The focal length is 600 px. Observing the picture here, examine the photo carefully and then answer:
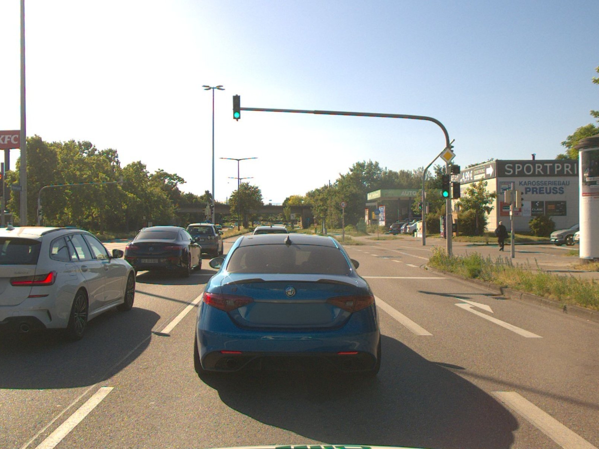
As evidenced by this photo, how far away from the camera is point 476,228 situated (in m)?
52.0

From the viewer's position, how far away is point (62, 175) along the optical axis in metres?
68.7

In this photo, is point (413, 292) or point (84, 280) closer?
point (84, 280)

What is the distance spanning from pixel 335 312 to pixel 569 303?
7988 mm

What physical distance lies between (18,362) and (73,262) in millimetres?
1649

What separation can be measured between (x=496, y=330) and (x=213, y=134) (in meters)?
51.8

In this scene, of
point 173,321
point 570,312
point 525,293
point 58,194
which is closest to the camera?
point 173,321

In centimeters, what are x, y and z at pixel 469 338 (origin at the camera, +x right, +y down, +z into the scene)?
(241, 154, 864)

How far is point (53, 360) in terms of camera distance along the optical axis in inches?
268

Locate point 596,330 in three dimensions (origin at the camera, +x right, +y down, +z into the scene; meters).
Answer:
(4.63, 1.58, 9.48)

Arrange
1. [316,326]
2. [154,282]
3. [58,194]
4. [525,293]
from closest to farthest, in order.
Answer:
[316,326] < [525,293] < [154,282] < [58,194]

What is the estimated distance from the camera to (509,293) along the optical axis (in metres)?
14.5

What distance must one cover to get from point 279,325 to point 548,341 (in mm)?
4893

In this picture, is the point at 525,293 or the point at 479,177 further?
the point at 479,177

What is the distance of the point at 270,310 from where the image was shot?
5.29 metres

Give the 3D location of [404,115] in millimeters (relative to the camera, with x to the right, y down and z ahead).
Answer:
(3905, -3887, 22547)

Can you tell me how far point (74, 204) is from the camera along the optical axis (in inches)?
3077

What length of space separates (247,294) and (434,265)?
17538 millimetres

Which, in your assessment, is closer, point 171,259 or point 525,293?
point 525,293

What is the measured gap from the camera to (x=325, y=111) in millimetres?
22444

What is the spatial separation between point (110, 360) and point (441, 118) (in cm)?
1806

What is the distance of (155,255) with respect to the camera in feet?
54.0

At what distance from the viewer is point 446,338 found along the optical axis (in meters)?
8.46
